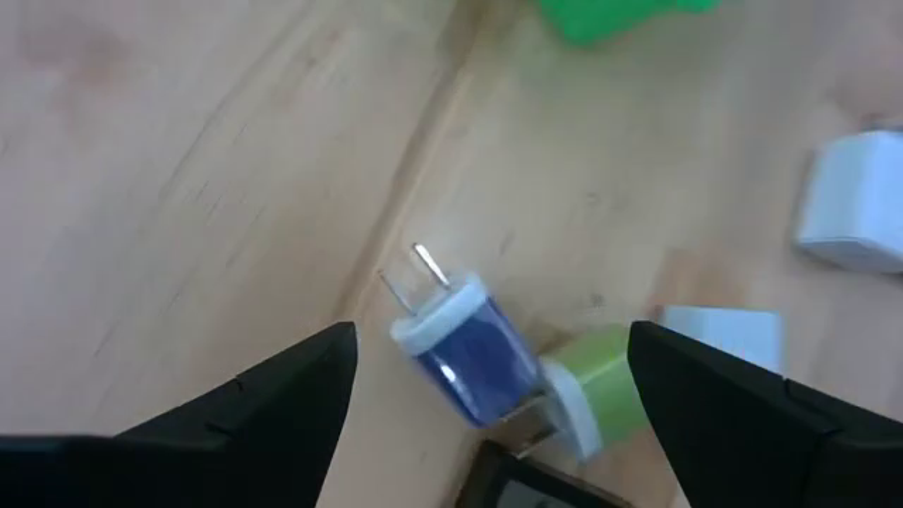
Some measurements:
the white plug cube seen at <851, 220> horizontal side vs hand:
right
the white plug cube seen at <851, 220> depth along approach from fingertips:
6.4 cm
